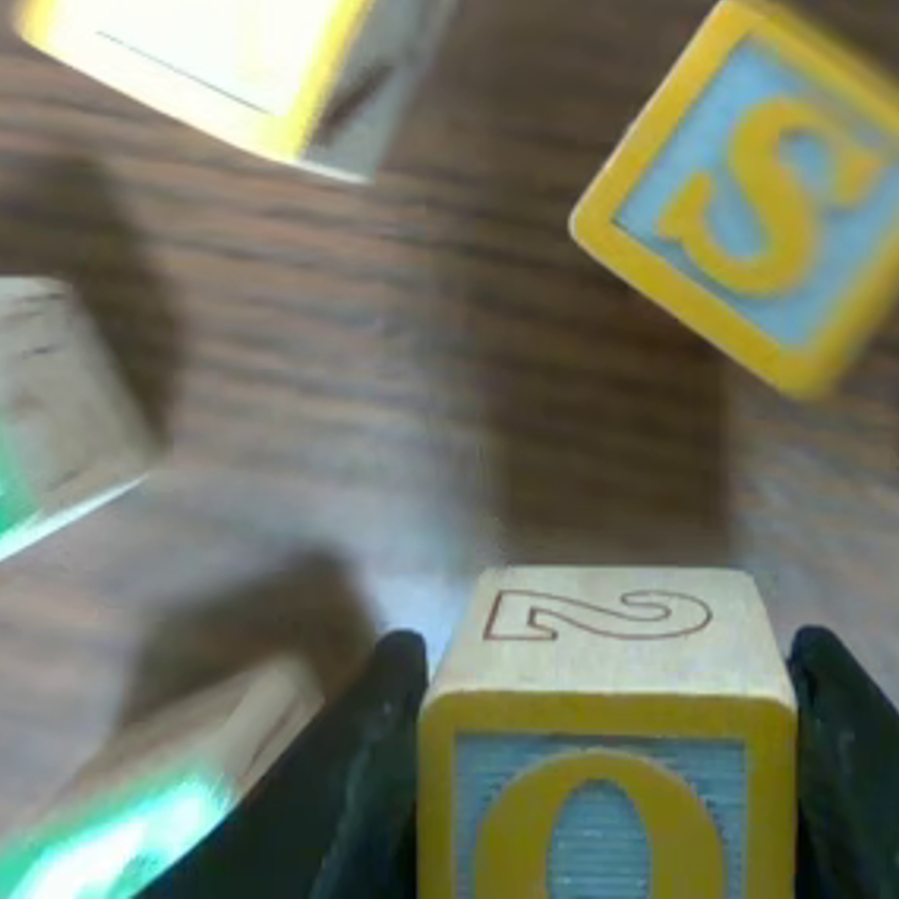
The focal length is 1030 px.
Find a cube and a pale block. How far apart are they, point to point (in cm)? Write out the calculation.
Cube: pixel (783, 187), depth ≈ 10.1 cm
Pale block: pixel (610, 708), depth ≈ 8.1 cm
Offset in the image plane ≈ 4.7 cm
Depth offset = 10.1 - 8.1 = 2.0 cm
Distance = √(offset in the image plane² + depth offset²) = √(4.7² + 2.0²) = 5.1 cm
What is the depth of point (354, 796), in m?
0.069
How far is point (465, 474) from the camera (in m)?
0.135
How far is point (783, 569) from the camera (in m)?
0.133
